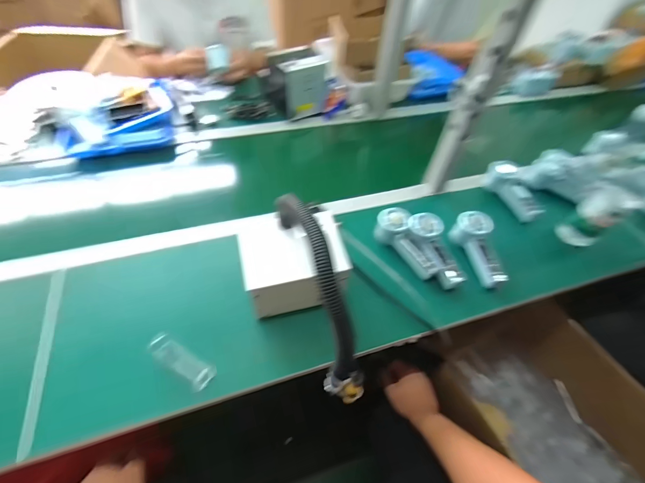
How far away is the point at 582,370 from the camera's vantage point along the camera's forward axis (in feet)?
2.484

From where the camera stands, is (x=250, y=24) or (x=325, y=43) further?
(x=250, y=24)

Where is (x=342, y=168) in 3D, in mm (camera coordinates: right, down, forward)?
(76, -275, 1177)

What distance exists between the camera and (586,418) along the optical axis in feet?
2.626

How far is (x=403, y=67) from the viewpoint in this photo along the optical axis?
1038 millimetres

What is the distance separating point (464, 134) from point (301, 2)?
4.278 ft

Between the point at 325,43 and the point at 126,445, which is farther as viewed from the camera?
the point at 325,43

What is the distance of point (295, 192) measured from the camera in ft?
4.009

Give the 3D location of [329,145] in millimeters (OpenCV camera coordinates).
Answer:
(24, -341, 1110)

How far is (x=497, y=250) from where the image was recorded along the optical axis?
0.885 m

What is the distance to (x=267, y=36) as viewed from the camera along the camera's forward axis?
4.260 feet

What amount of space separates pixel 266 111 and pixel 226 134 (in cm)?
13.5

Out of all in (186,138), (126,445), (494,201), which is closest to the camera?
(126,445)

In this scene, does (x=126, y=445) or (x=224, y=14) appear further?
(x=224, y=14)

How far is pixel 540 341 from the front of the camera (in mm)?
815

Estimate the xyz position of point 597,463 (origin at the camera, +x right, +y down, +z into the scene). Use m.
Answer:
(0.689, 0.556, 0.781)

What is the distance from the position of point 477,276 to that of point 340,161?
2.280ft

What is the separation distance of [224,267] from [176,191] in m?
2.073

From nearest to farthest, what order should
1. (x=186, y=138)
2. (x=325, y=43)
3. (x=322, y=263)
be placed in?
1. (x=322, y=263)
2. (x=186, y=138)
3. (x=325, y=43)

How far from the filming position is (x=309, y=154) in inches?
43.93

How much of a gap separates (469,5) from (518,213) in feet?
3.541

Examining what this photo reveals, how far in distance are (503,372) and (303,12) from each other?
1703mm

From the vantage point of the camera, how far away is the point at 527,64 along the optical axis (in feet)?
4.290
